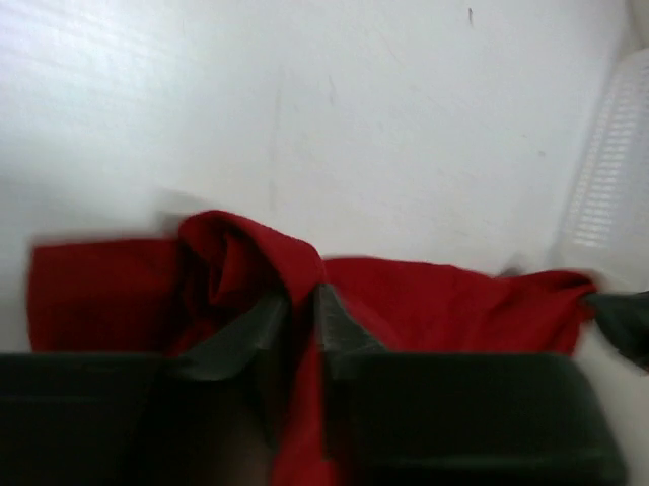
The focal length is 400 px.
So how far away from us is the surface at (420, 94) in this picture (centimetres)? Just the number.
24.3
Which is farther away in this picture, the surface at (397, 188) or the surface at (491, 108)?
surface at (491, 108)
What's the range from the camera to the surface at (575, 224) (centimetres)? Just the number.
51.5
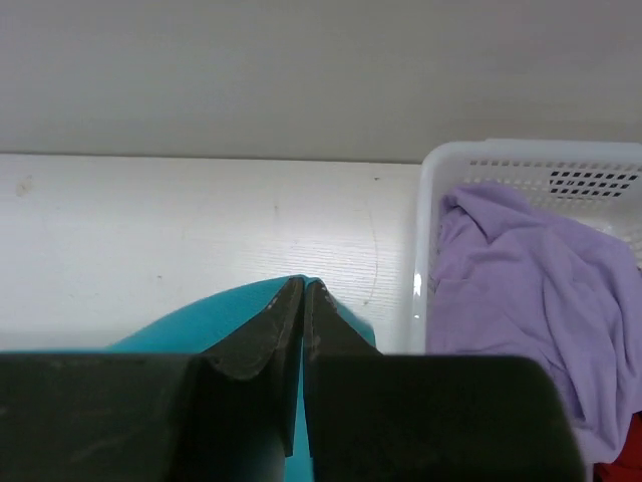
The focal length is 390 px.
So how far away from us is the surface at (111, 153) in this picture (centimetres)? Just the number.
53.9
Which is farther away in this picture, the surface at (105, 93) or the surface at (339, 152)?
surface at (339, 152)
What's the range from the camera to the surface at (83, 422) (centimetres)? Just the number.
3.1
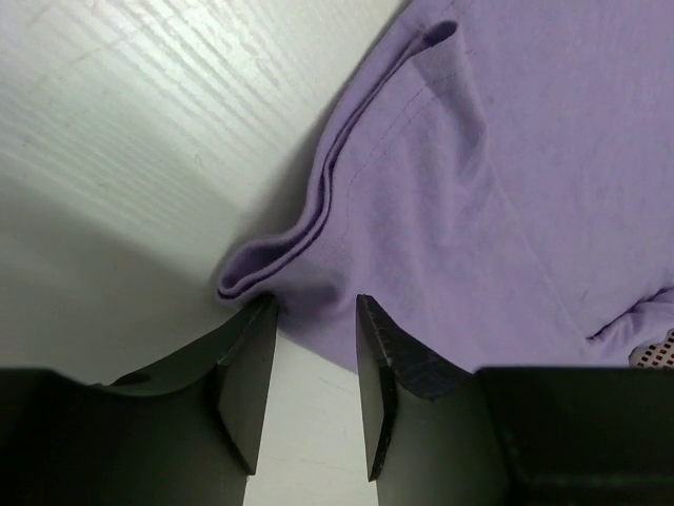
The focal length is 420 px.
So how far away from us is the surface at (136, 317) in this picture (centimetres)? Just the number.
12.4
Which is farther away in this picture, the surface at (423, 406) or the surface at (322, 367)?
surface at (322, 367)
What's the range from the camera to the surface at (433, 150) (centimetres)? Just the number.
16.7
